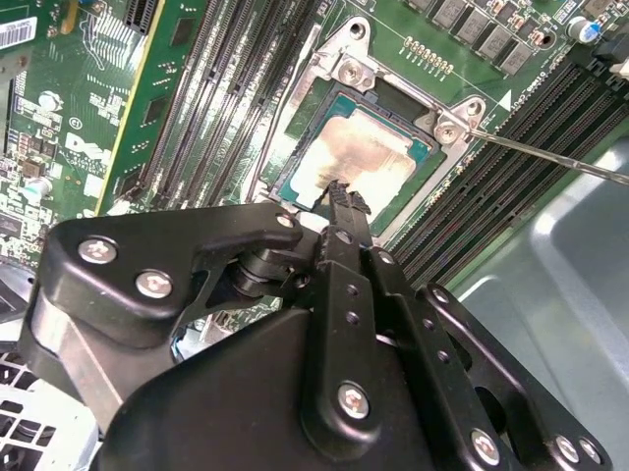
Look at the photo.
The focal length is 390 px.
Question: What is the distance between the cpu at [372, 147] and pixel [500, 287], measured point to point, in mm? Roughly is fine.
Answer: Approx. 97 millimeters.

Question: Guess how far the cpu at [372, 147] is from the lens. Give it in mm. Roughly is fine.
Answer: Approx. 158 millimeters.

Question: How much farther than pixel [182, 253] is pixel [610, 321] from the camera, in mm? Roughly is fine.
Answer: Approx. 60 millimeters.

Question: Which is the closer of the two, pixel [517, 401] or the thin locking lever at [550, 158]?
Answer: Pixel [517, 401].

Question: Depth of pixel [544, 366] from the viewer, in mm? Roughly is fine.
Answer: Approx. 154 millimeters.

